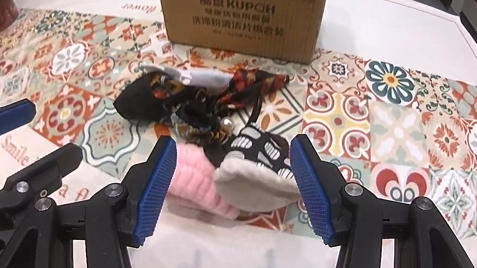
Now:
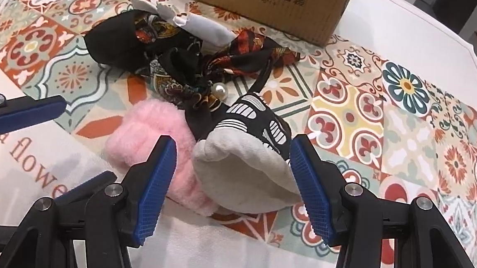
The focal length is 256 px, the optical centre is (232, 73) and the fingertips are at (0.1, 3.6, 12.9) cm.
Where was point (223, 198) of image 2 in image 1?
[241, 204]
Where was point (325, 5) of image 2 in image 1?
[301, 30]
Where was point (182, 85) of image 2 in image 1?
[197, 129]
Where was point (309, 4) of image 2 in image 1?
[288, 33]
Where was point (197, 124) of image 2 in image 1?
[214, 155]
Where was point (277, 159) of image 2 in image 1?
[270, 172]
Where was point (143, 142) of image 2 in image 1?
[176, 175]
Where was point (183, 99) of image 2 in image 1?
[201, 137]
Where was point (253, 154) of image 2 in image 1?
[251, 173]
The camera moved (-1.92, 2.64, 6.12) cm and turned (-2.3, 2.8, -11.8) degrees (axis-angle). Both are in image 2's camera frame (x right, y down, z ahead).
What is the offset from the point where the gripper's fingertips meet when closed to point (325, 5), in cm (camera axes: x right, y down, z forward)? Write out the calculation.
Match in image 1: (301, 30)
Lens distortion: too large to triangulate
Depth by eye ≈ 26.7 cm
Right of the camera ≈ 10.4 cm
Down from the camera ≈ -7.7 cm
Offset = (right, down, depth) - fingertips = (10.4, -7.7, 26.7) - (0.1, 3.6, 12.9) = (10.3, -11.3, 13.8) cm
Would the fingertips close on that exact spot? no
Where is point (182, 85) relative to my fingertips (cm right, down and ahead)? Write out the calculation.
Match in image 1: (197, 129)
Lens distortion: small
Corrected for the turn = (197, 129) rotated by (2.3, -2.8, 11.8) degrees = (175, 109)
Parallax in y = 109 - 85 = 24 px
Pixels from centre = 109 - 73 = 36 px
Depth = (focal length × move down - pixels from centre × move ahead) / parallax = (256 × 2.64 - 36 × 6.12) / 24 = (675.84 - 220.32) / 24 = 455.52 / 24 = 19.0 cm
Right of the camera = (x - centre x) × depth / focal length = (182 - 232) × 19.0 / 256 = -3.7 cm
Down from the camera = (y - centre y) × depth / focal length = (85 - 73) × 19.0 / 256 = 0.9 cm
Offset = (right, down, depth) - fingertips = (-3.7, 0.9, 19.0) - (0.1, 3.6, 12.9) = (-3.8, -2.7, 6.1) cm
Would the fingertips close on that exact spot? no
